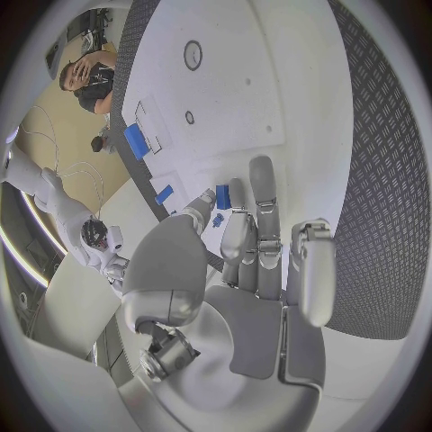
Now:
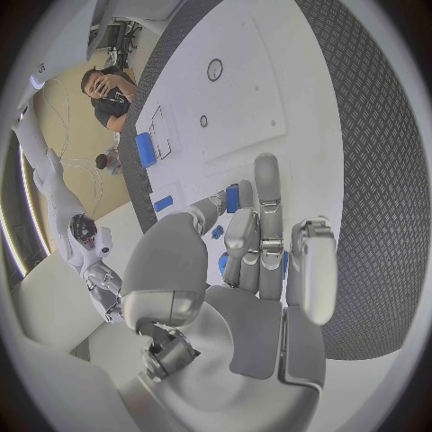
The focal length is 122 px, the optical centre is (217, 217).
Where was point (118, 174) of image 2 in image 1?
[115, 152]
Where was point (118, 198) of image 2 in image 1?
[120, 175]
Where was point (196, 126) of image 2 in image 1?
[183, 121]
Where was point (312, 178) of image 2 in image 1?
[310, 187]
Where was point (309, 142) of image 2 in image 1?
[310, 151]
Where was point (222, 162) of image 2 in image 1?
[216, 159]
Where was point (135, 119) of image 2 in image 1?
[119, 109]
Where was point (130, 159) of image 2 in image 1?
[124, 146]
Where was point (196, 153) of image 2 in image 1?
[188, 147]
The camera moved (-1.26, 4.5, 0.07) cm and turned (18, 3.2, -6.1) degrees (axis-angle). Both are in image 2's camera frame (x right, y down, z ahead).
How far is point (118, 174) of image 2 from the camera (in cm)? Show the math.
Same point in image 1: (115, 152)
Lens distortion: too large to triangulate
Depth ≈ 161.2 cm
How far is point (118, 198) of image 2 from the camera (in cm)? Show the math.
Same point in image 1: (120, 175)
Lens distortion: too large to triangulate
Depth ≈ 156.2 cm
